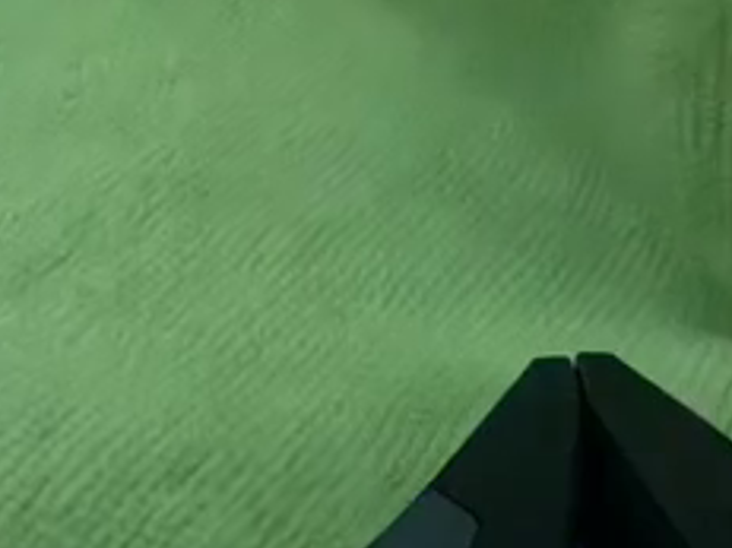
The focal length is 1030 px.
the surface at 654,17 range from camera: 0.13 metres
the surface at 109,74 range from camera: 0.17 metres
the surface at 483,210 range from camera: 0.14 metres
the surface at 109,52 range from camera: 0.17 metres
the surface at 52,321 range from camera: 0.13 metres
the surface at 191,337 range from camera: 0.13 metres
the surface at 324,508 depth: 0.12 metres
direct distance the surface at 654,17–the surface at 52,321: 0.09 metres
